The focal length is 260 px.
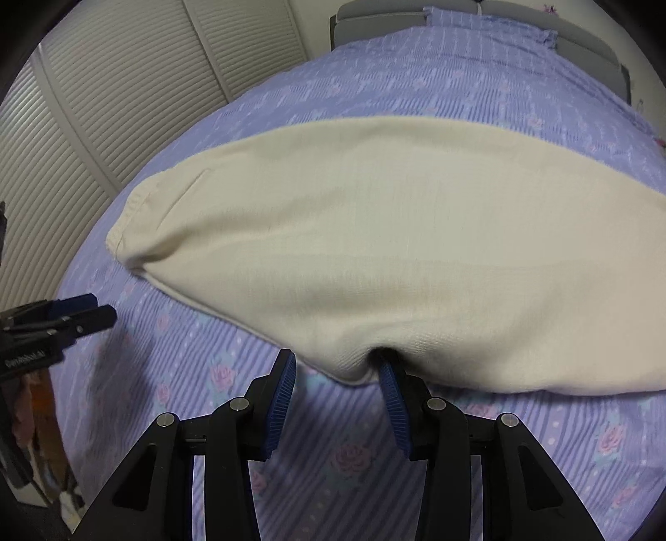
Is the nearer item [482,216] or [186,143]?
[482,216]

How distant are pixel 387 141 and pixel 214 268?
0.556 ft

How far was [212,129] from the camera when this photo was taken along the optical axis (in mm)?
459

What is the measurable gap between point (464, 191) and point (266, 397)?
0.552 ft

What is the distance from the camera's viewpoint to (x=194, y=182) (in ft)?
0.746

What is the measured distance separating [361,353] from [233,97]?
5.842 feet

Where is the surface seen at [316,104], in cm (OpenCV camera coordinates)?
(-3.3, -31.0, 35.9)

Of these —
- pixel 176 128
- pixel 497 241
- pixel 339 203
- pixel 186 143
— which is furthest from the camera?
pixel 176 128

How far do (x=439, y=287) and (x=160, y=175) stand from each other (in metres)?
0.334

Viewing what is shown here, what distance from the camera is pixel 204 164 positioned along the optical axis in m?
0.240

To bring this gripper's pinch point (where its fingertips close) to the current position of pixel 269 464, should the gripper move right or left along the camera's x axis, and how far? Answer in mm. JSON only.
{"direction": "left", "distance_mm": 38}

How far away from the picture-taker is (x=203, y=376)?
5.94 inches

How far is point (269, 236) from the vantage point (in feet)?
0.560

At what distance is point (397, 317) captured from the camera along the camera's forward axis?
0.119 metres

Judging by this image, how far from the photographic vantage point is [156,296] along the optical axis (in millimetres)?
206

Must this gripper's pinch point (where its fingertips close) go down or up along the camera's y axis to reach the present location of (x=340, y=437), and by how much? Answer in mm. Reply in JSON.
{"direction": "down", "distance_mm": 41}

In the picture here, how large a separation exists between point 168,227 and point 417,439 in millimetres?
245

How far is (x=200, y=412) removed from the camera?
138 mm

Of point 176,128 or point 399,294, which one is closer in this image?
point 399,294

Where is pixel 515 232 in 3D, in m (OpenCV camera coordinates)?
(0.110, -0.033, 0.127)

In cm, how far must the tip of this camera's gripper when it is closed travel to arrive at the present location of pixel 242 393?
6.6

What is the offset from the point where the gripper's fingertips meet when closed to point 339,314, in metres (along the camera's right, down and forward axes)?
(0.001, -0.022, 0.001)

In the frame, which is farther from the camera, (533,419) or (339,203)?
(339,203)

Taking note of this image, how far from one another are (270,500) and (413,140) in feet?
0.892

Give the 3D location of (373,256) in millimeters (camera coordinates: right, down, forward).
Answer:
(20, -16, 139)

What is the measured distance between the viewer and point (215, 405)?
0.138 meters

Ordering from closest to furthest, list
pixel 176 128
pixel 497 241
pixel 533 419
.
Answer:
1. pixel 533 419
2. pixel 497 241
3. pixel 176 128
